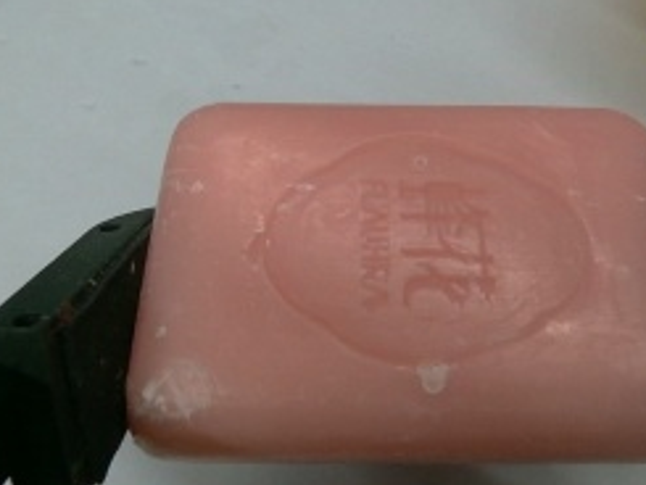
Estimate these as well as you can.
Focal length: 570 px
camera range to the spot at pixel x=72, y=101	189 millimetres
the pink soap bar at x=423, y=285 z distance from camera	74 millimetres
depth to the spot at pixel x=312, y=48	187 millimetres
